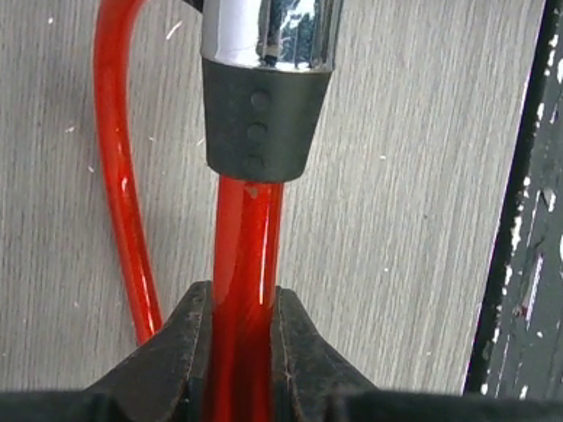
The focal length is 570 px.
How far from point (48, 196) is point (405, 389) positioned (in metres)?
0.203

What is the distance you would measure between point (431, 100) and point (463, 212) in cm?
5.9

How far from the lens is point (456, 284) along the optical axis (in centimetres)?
29.7

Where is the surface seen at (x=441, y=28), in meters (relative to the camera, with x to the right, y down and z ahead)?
(0.075, -0.086, 0.276)

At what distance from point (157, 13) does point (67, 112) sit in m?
0.057

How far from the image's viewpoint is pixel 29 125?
23.5 cm

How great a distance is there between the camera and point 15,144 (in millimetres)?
234

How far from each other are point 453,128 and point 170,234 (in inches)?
5.76

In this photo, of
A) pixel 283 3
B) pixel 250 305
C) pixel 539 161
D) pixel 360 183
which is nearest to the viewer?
pixel 283 3

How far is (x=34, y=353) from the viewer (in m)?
0.247

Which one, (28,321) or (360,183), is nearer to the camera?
(28,321)

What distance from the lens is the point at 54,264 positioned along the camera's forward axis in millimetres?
244

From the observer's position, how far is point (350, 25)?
10.42 inches

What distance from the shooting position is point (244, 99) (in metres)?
0.097

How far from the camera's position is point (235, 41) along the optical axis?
9.4 cm

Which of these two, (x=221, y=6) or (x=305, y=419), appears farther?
(x=221, y=6)

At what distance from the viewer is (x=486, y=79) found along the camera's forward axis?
0.286 m

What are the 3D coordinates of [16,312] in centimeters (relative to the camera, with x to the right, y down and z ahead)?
(-11.7, 4.5, 24.3)

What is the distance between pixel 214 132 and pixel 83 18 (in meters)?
0.163

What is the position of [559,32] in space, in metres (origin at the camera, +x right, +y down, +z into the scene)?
(0.137, -0.088, 0.293)

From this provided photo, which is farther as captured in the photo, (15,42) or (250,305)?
(15,42)

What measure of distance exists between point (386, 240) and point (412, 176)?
1.32 inches

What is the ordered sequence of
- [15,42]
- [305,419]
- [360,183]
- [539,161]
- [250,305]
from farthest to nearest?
[539,161]
[360,183]
[15,42]
[250,305]
[305,419]
